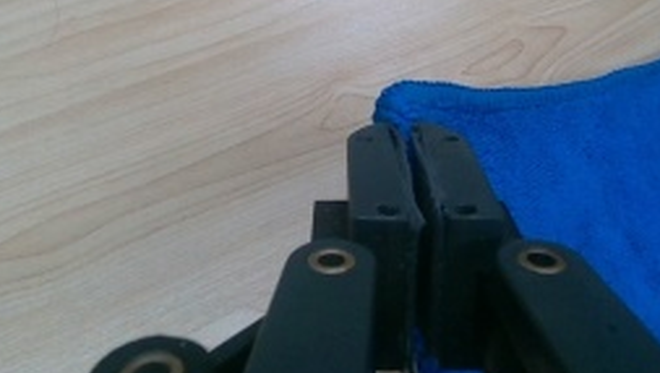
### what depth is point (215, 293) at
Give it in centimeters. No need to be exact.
Approximately 19 cm.

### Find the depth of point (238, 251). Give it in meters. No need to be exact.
Approximately 0.20 m.

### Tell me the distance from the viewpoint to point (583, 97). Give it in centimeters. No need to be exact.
Approximately 23 cm.

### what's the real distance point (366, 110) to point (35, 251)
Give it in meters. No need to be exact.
Approximately 0.13 m.

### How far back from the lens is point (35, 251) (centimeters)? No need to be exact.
Approximately 19 cm.

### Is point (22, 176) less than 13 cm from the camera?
No.

